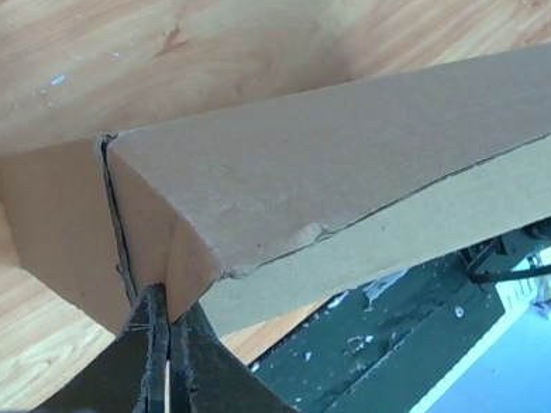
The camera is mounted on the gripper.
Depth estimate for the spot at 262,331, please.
about 40 cm
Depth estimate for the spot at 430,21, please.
about 49 cm
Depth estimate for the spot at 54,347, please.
about 32 cm
